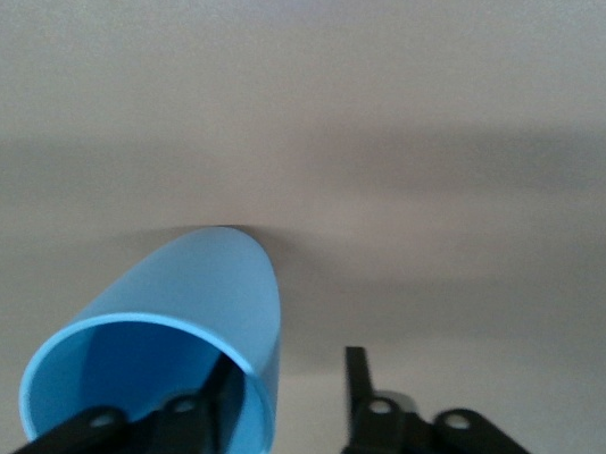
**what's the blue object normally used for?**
It looks like a cup, which is normally used for holding drinks.

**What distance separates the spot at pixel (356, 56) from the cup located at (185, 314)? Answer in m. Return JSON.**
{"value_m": 0.136}

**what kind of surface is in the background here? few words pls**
plain, smooth greyish surface

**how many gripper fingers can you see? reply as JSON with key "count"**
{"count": 2}

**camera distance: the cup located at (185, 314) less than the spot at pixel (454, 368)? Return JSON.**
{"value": true}

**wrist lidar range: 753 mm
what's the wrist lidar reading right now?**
The wrist lidar reads 753 mm.

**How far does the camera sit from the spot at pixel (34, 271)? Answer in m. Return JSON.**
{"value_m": 0.245}

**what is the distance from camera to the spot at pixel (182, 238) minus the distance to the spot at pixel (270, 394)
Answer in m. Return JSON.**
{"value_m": 0.077}

